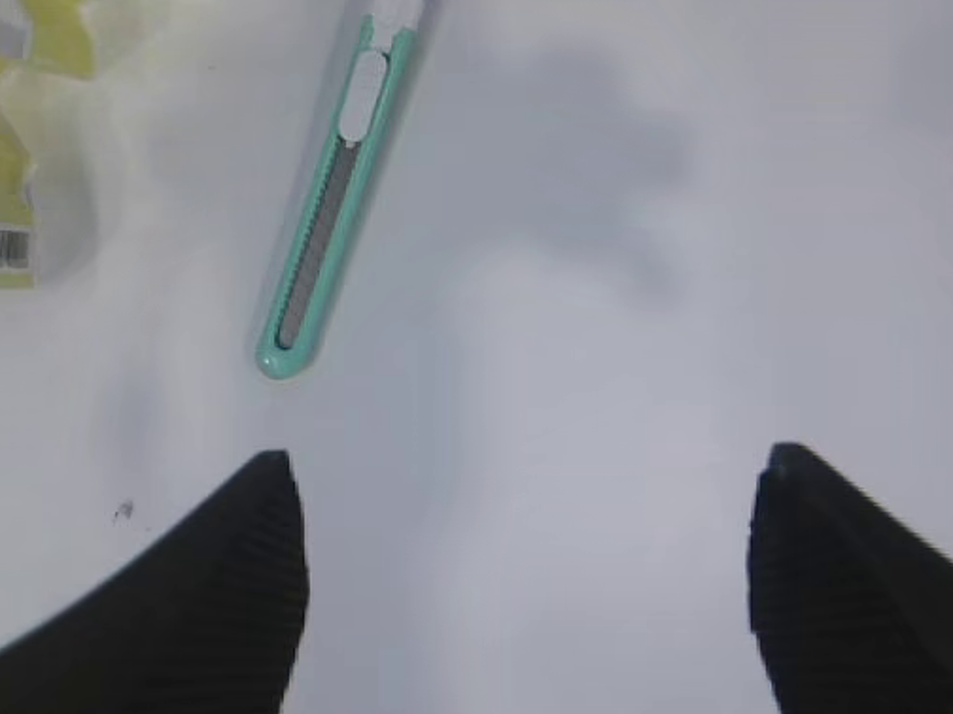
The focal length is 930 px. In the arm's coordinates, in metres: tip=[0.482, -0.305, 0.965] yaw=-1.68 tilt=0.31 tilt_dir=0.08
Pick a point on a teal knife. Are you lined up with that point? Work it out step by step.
Teal knife: pixel (333, 195)
Where the gripper would land: (543, 295)
Offset right in the image ≈ -0.064 m
Offset up in the image ≈ 0.031 m
Image right, in the arm's axes = (cos(yaw), sin(yaw)) = (cos(-1.68), sin(-1.68)) = (-0.109, -0.994)
Image up, in the arm's axes = (-sin(yaw), cos(yaw)) = (0.994, -0.109)
Move = offset right * image right + offset up * image up = -0.064 * (-0.109, -0.994) + 0.031 * (0.994, -0.109) = (0.038, 0.060) m
New position = tip + move = (0.482, -0.305) + (0.038, 0.060) = (0.520, -0.245) m
Distance to move = sqrt(0.038^2 + 0.060^2) = 0.071 m
Lined up (within 0.02 m)? 0.071 >= 0.02, so no
